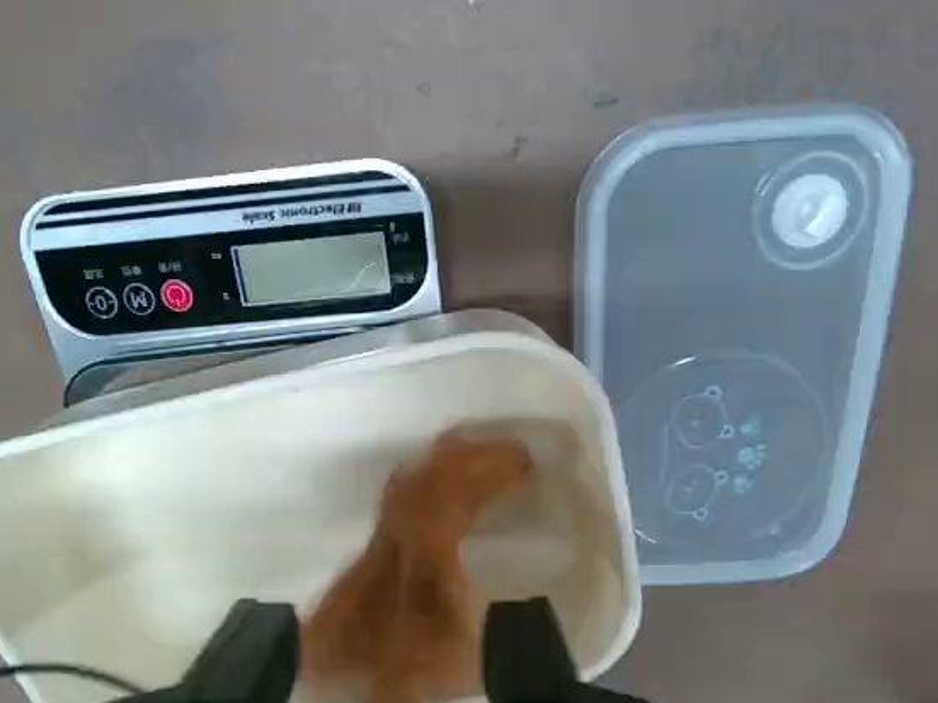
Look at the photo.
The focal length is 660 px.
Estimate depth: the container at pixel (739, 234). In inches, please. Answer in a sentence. The distance from the camera to the container at pixel (739, 234) is 9.4 inches.
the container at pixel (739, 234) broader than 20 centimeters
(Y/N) N.
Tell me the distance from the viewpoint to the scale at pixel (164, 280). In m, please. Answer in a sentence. Along the camera's viewing axis, the scale at pixel (164, 280) is 0.235 meters out.
